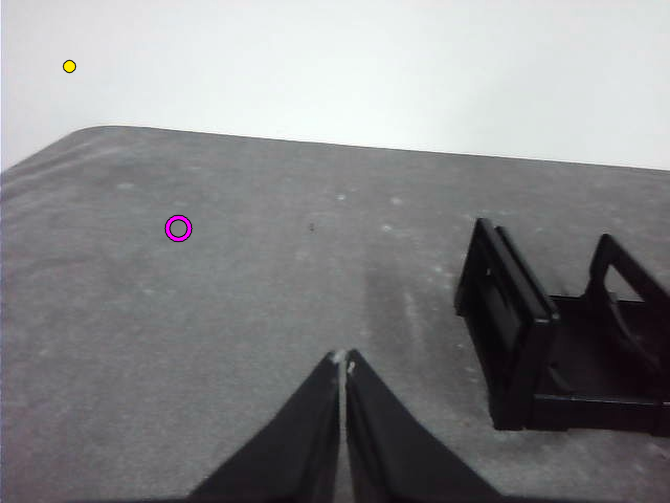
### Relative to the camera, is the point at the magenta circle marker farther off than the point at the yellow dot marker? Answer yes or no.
no

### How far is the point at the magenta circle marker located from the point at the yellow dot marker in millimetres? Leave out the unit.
374

